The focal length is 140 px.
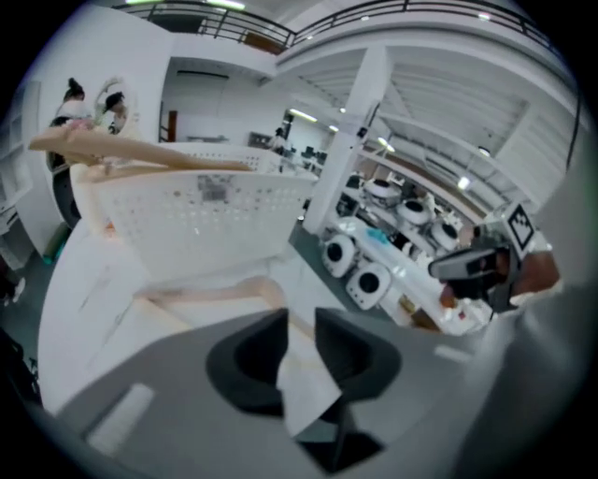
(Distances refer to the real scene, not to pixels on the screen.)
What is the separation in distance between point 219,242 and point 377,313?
1.450 m

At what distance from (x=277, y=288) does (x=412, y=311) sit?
192.4 cm

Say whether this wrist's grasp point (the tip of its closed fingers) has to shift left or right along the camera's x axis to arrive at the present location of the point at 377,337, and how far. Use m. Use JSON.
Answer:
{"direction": "right", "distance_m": 0.030}

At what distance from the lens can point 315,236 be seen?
1.899 meters

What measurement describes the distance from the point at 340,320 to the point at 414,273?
1717mm

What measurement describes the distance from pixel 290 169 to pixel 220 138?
417.5cm

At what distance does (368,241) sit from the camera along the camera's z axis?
4.885ft

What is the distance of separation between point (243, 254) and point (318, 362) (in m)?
0.253

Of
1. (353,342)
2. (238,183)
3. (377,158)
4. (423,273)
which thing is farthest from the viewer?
(423,273)

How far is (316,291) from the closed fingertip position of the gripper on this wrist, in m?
0.222

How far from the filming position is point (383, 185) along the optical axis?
1228mm

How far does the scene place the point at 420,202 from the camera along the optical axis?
3.536 feet

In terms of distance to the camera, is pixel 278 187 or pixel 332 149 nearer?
pixel 278 187

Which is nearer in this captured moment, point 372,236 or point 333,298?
point 333,298

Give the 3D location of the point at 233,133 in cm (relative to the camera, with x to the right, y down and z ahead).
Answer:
(-185.9, -294.9, 312.3)

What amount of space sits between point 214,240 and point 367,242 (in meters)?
1.526

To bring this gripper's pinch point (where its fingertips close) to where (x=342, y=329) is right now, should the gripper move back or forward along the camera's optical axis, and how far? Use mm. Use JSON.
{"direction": "back", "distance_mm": 40}

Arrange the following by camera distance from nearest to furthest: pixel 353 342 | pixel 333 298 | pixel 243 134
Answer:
1. pixel 353 342
2. pixel 333 298
3. pixel 243 134

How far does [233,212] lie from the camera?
0.658ft

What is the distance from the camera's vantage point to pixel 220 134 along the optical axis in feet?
9.600

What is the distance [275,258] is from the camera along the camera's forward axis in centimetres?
35.3

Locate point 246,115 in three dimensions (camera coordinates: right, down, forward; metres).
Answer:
(-1.494, -3.432, 2.986)

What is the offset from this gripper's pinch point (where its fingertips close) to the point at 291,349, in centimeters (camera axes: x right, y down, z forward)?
(-2.3, 13.7, 9.9)

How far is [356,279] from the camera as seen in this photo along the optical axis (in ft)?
3.855

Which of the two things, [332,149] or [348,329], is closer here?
[348,329]

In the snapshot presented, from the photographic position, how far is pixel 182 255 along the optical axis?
19.7cm

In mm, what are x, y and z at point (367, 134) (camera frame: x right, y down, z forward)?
(674, -1061, 1137)
